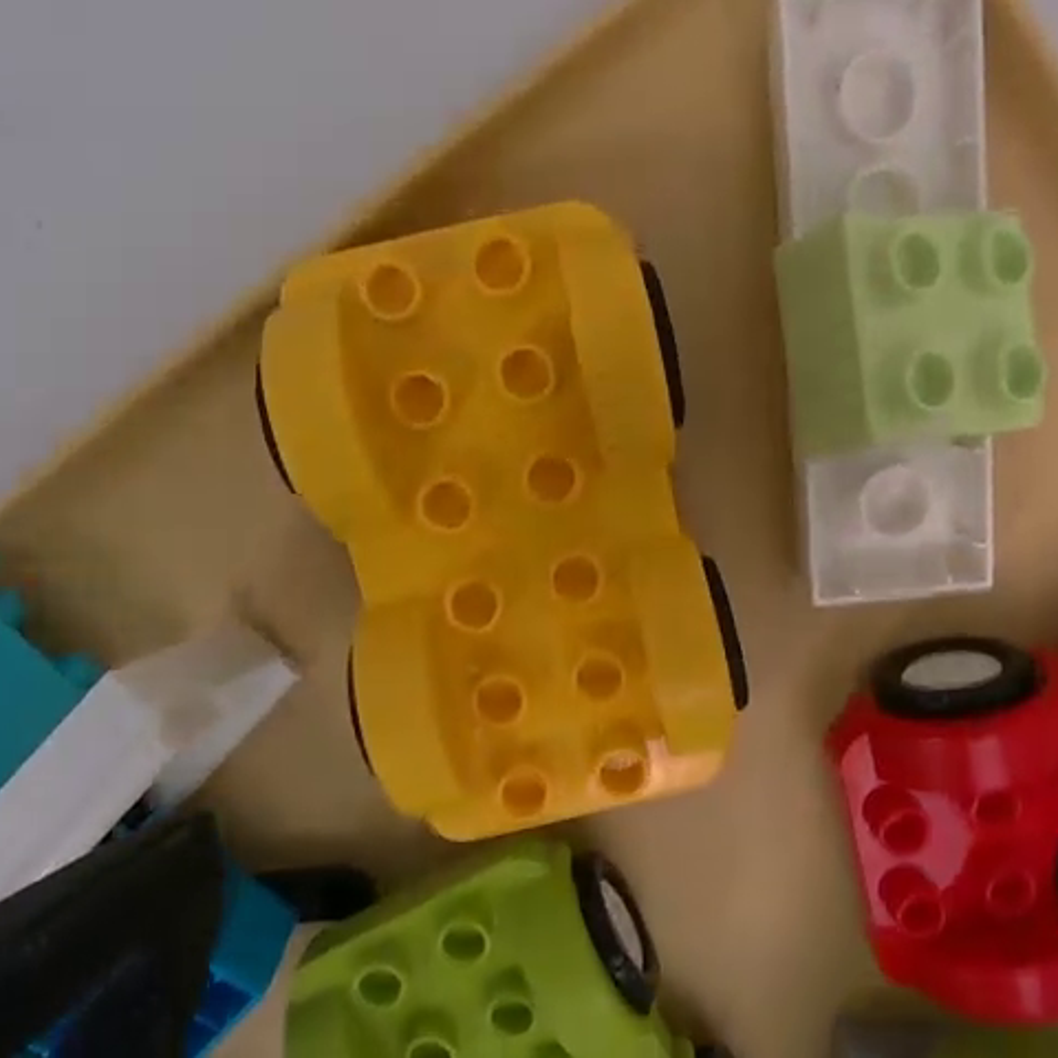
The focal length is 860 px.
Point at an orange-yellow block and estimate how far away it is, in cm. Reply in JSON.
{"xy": [466, 386], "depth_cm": 12.9}
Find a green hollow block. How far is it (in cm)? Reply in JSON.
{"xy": [907, 309], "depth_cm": 12.7}
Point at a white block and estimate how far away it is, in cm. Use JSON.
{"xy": [162, 717], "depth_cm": 12.5}
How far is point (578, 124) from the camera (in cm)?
15.0
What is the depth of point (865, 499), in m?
0.154
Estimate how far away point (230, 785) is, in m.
0.165
